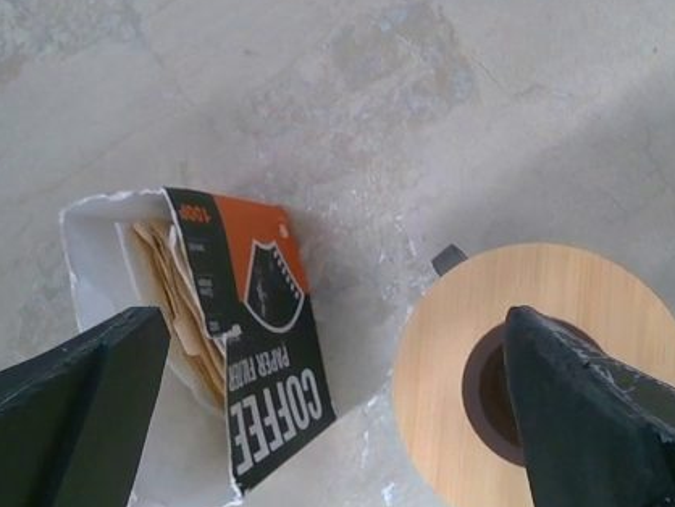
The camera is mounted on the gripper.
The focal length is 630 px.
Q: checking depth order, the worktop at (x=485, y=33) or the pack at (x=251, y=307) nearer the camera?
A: the pack
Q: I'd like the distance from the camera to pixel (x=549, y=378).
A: 11.3 cm
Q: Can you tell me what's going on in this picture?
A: Two dark gripper fingers reach over a mottled grey surface holding an open box of coffee paper filters and a round, light wooden object with a dark hole in its middle.
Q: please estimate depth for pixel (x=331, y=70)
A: 38.4 cm
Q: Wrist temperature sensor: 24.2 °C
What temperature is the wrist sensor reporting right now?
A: 24.2 °C
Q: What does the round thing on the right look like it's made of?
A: Light-coloured wood
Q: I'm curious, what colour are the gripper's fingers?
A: Black or dark grey
